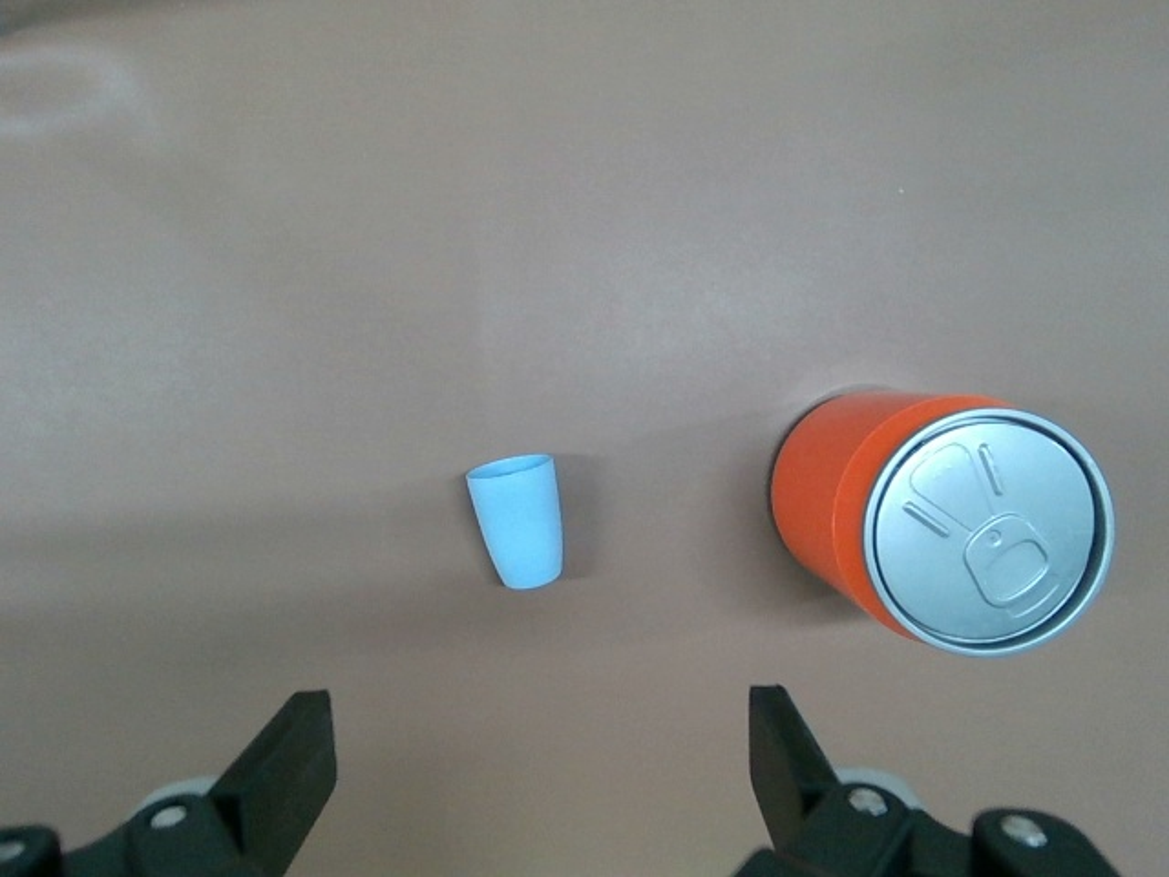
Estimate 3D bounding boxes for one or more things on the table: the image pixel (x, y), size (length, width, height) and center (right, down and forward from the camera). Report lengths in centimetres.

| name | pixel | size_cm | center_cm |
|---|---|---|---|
| orange can | [959, 523] | [17.5, 15.8, 20.9] | [25.4, 4.8, 55.0] |
| blue plastic cup | [516, 499] | [11.4, 7.5, 5.7] | [-5.6, 7.5, 63.3] |

